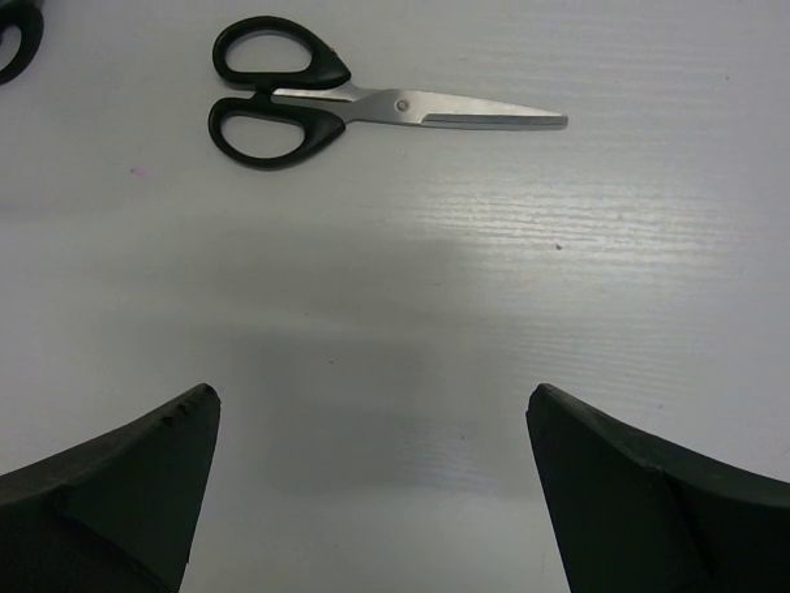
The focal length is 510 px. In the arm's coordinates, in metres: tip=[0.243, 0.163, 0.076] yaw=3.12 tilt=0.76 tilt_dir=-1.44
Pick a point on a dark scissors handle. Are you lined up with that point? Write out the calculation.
Dark scissors handle: at (327, 72)
Where the gripper would land, going straight down: (402, 348)
Offset right in the image ≈ -0.032 m
Offset up in the image ≈ 0.122 m
Image right, in the arm's axes = (cos(yaw), sin(yaw)) = (cos(3.12), sin(3.12)) = (-1.000, 0.022)
Image up, in the arm's axes = (-sin(yaw), cos(yaw)) = (-0.022, -1.000)
Move = offset right · image right + offset up · image up = -0.032 · (-1.000, 0.022) + 0.122 · (-0.022, -1.000) = (0.029, -0.123) m
Target = tip + move = (0.243, 0.163) + (0.029, -0.123) = (0.272, 0.040) m
Length of the move = √(0.029² + (-0.123)²) = 0.126 m
Lined up (within 0.02 m)? 0.126 ≥ 0.02, so no
